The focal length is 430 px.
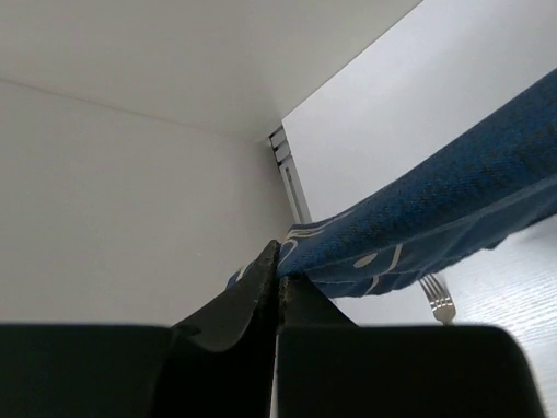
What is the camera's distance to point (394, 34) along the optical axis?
0.580 m

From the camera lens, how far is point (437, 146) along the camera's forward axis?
0.521 meters

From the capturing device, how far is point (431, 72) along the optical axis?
53.5cm

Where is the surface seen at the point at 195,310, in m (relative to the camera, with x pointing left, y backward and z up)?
(0.102, -0.540, -0.125)

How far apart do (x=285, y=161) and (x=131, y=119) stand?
26.2cm

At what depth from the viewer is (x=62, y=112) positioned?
0.534 meters

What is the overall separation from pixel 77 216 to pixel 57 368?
0.503 meters

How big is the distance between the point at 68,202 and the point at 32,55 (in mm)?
167

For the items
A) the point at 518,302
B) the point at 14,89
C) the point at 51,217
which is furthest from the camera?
the point at 14,89

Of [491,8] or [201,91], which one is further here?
[201,91]

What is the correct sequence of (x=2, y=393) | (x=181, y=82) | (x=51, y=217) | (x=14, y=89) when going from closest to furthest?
(x=2, y=393) → (x=51, y=217) → (x=14, y=89) → (x=181, y=82)

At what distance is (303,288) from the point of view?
0.330 feet

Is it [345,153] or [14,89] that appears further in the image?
[345,153]

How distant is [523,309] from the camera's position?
1.429 ft

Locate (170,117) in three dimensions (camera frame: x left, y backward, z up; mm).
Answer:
(160, -642, 136)

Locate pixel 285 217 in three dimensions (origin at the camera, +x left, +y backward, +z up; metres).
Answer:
(-0.012, -0.732, -0.014)

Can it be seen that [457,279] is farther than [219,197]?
No

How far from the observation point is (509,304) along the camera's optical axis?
0.446 meters

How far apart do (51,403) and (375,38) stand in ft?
2.086

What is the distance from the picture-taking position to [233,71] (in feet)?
1.927

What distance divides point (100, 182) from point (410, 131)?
1.293 feet

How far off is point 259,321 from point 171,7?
466 millimetres

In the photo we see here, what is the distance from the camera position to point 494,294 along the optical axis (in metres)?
0.458
